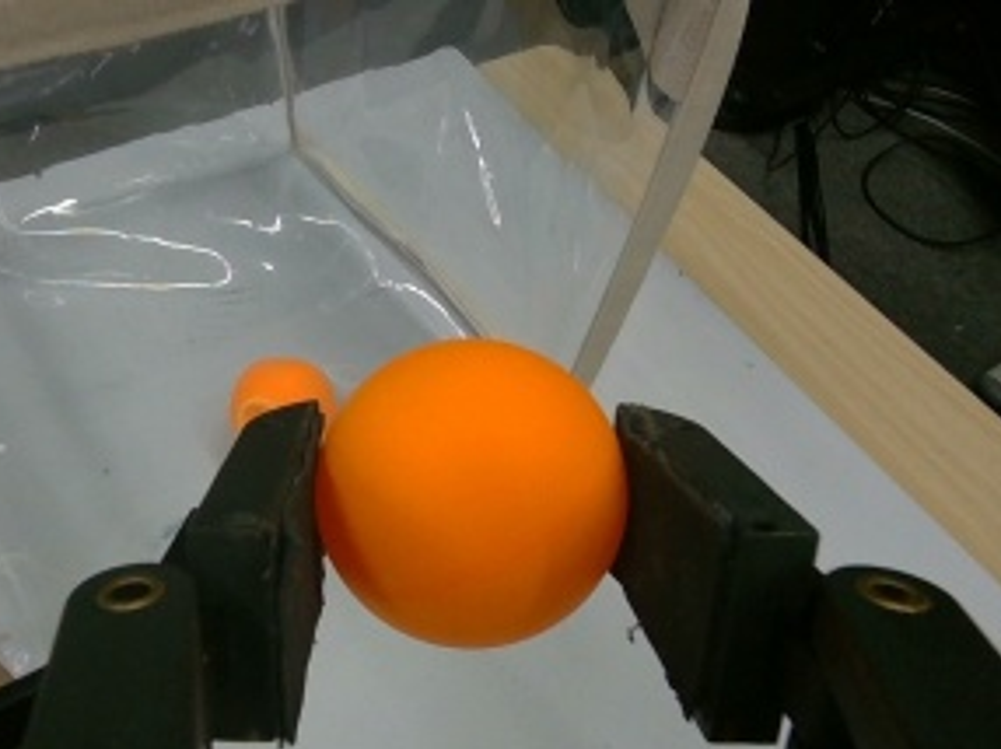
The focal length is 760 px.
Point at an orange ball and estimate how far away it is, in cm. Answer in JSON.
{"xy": [470, 498], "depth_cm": 7.9}
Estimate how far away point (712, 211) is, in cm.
42.4
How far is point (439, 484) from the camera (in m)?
0.080
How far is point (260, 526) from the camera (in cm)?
6.9
